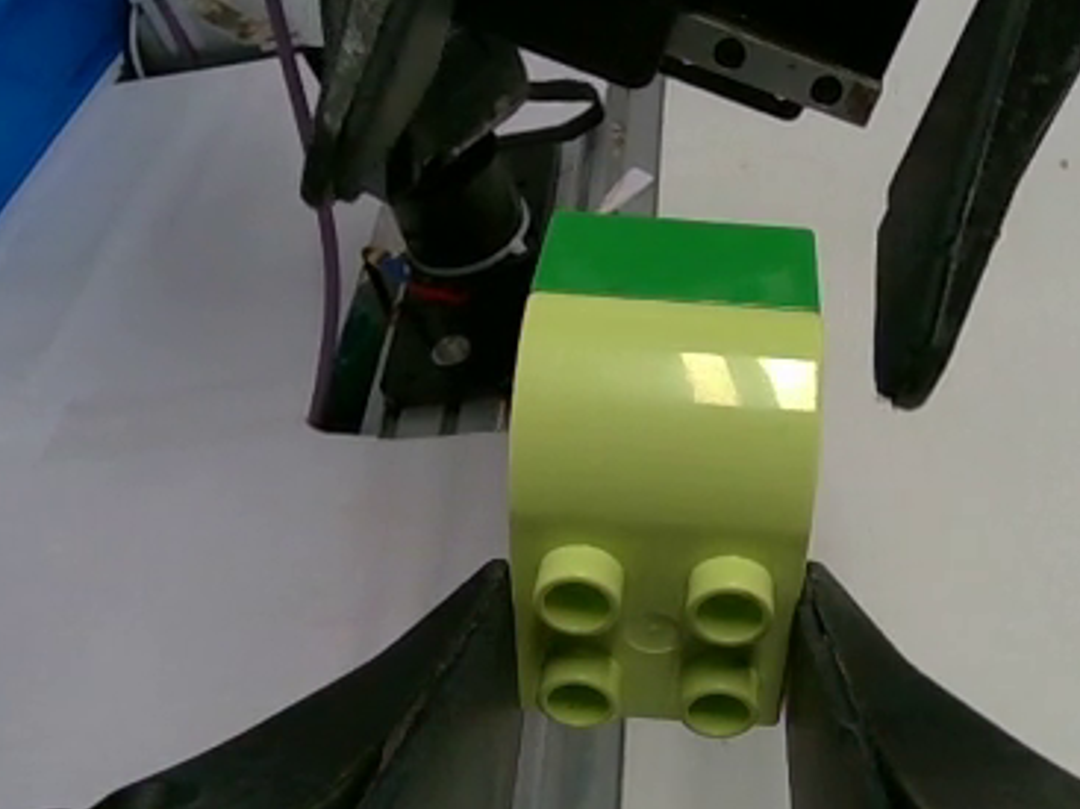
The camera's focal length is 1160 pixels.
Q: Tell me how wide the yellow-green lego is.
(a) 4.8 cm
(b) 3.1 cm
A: b
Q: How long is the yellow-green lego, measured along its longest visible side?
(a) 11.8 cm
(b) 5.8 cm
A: b
